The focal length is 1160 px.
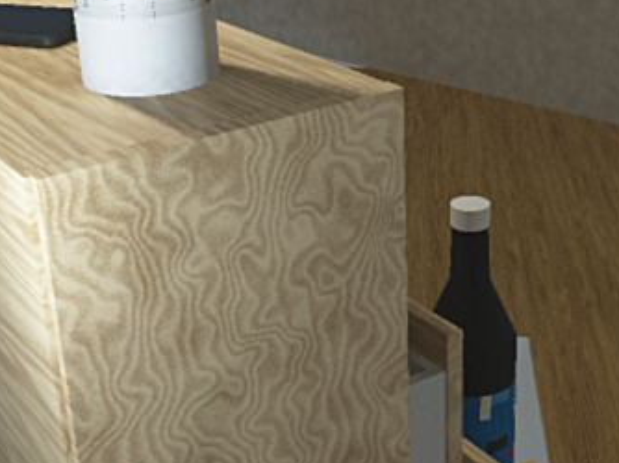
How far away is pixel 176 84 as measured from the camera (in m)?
0.61

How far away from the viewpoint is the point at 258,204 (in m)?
0.57

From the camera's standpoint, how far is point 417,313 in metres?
0.73

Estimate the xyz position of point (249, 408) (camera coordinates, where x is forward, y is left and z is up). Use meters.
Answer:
(0.607, 0.032, -0.092)

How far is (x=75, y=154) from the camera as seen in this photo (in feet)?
1.73

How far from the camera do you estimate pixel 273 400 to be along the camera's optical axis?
614mm

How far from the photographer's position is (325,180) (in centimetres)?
58.5

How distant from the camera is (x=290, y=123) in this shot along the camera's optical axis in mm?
562

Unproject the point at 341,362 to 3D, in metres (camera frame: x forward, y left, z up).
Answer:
(0.632, -0.018, -0.071)

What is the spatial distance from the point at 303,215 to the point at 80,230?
12.0 cm

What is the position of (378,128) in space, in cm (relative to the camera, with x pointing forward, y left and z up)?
(59.3, -3.6, 5.3)

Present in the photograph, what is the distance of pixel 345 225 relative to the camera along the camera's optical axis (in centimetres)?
60.2

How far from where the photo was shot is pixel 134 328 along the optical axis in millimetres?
551
